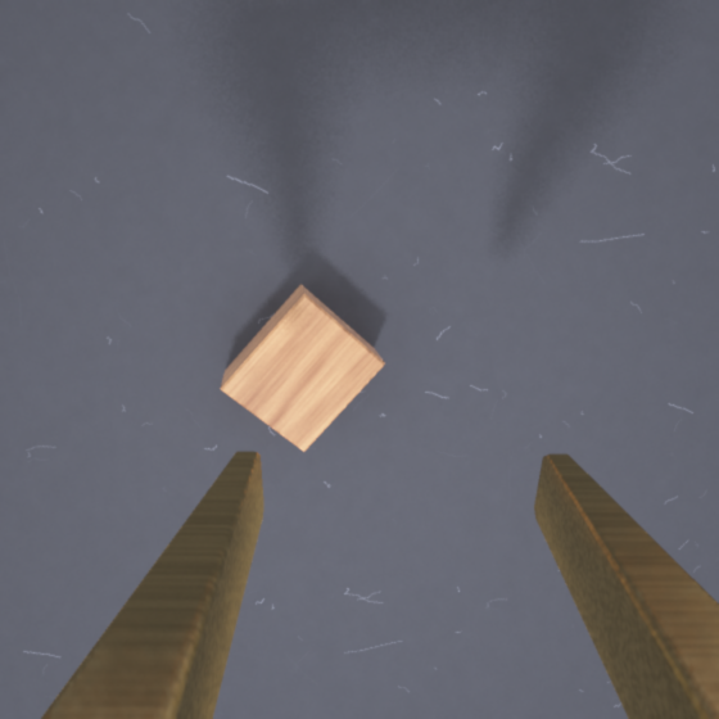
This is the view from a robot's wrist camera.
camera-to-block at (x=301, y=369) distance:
162mm.
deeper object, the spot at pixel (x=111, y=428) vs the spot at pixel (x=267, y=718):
The spot at pixel (x=267, y=718).
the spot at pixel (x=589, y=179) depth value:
181mm.
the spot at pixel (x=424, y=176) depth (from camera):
172mm.
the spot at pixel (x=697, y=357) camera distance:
209mm.
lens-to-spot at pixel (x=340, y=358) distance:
164mm.
